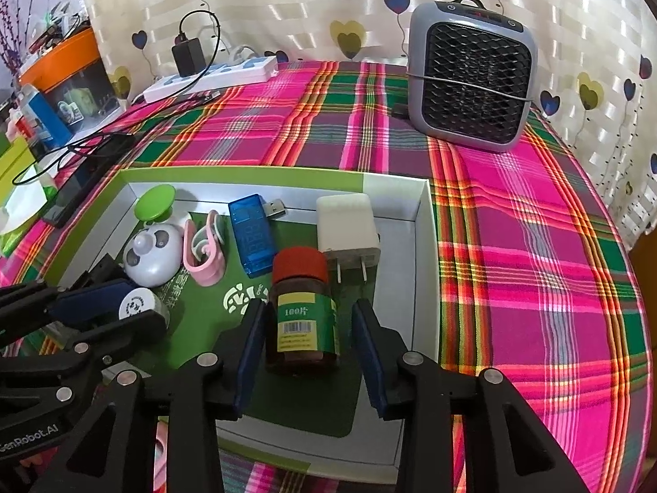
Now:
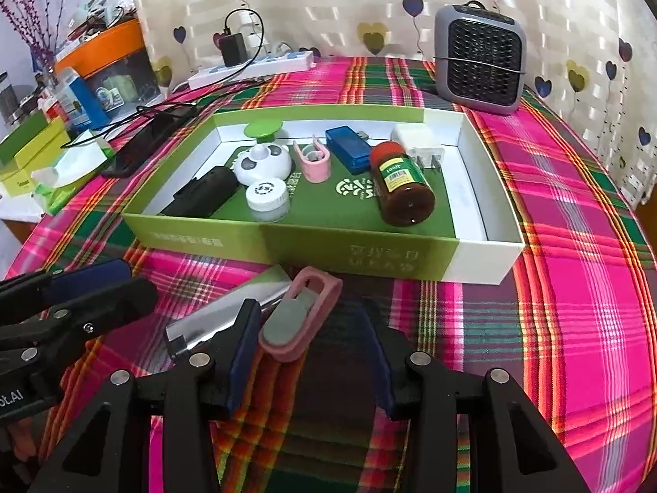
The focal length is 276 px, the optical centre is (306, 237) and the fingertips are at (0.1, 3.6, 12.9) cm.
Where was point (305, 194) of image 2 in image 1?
[188, 303]
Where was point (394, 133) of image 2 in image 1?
[317, 210]
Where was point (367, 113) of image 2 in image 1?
[286, 178]
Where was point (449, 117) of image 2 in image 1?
[403, 188]
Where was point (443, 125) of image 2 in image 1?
[394, 196]
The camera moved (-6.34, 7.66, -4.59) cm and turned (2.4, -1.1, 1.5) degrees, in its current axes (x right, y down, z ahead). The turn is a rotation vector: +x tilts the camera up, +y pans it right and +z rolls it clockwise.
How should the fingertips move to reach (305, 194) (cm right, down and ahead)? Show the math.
Match in image 1: (188, 303)
Lens distortion: small
Without the rotation = (188, 303) rotated by (-2.4, 1.1, -1.5) degrees = (195, 318)
Parallax in y = 318 - 194 = 124 px
Pixels from centre = 318 - 237 = 81 px
Depth = (focal length * move down - pixels from centre * move ahead) / parallax = (276 * 7.66 - 81 * (-4.59)) / 124 = (2114.16 - (-371.79)) / 124 = 2485.95 / 124 = 20.0 cm
Right of the camera = (x - centre x) * depth / focal length = (305 - 306) * 20.0 / 276 = -0.1 cm
Down from the camera = (y - centre y) * depth / focal length = (194 - 237) * 20.0 / 276 = -3.1 cm
From the fingertips = (right, down, depth) - fingertips = (-0.1, -3.1, 20.0) - (0.1, 3.6, 12.9) = (-0.2, -6.7, 7.1) cm
Would closing now pinch that exact spot? no
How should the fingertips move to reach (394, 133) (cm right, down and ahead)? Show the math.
Match in image 1: (317, 210)
Lens distortion: too large to triangulate
Depth ~ 20.8 cm
Right of the camera ~ 7.2 cm
Down from the camera ~ -8.6 cm
From the fingertips = (right, down, depth) - fingertips = (7.2, -8.6, 20.8) - (0.1, 3.6, 12.9) = (7.1, -12.2, 7.9) cm
Would closing now pinch that exact spot? no
